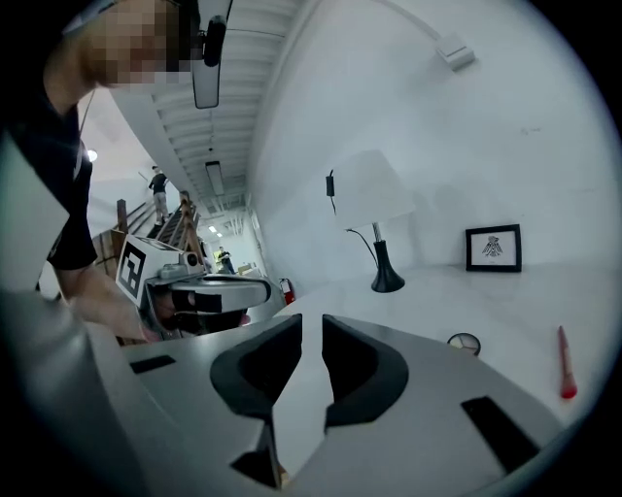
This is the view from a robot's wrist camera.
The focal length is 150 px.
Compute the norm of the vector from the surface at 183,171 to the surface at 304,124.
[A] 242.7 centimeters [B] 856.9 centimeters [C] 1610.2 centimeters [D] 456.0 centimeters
A
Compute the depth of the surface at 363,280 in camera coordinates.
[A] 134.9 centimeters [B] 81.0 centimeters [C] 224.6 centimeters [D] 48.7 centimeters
D
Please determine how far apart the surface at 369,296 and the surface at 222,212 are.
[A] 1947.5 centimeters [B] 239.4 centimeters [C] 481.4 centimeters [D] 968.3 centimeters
C
